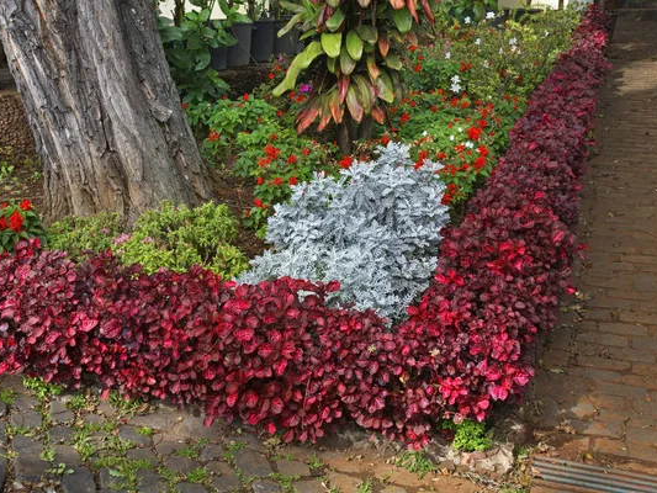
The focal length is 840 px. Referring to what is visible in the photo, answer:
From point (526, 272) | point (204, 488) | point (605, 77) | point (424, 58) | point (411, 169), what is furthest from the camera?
point (605, 77)

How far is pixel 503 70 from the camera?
9063 mm

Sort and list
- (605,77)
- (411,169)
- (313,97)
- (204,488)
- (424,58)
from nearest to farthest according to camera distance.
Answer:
1. (204,488)
2. (411,169)
3. (313,97)
4. (424,58)
5. (605,77)

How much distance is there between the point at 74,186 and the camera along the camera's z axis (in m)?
5.07

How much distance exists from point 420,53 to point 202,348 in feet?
19.8

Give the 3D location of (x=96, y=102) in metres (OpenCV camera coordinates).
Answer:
(-1.37, -0.85, 4.92)

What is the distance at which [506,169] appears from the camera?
5.61 meters

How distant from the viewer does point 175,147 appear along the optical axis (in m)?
5.27

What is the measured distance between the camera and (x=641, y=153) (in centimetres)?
808

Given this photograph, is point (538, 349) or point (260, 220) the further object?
point (260, 220)

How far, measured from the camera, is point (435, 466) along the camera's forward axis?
363cm

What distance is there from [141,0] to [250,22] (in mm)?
2965

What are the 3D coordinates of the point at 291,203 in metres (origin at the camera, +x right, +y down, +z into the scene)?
(-0.22, -0.25, 4.98)

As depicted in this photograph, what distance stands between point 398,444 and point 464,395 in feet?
1.25

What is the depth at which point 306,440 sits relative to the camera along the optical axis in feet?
12.0

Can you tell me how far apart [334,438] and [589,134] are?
553cm

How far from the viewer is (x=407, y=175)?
199 inches

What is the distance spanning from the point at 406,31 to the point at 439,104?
163 cm

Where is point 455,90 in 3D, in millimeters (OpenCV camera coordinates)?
(1177, -1446, 7783)

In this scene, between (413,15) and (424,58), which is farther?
(424,58)

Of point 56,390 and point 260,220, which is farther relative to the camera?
point 260,220

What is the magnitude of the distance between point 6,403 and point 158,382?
66 cm

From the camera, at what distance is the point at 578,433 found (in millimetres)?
3966
